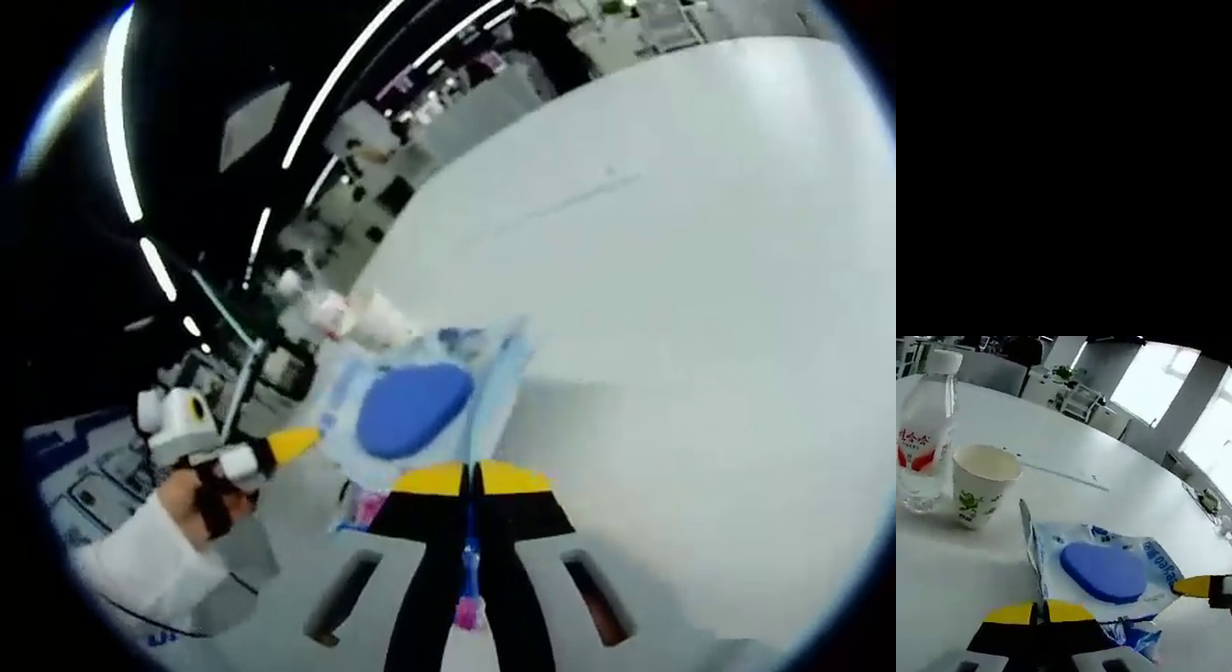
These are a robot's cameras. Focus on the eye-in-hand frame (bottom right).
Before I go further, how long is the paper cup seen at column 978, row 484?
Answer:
0.088 meters.
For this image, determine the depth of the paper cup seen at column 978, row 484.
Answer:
0.183 meters.
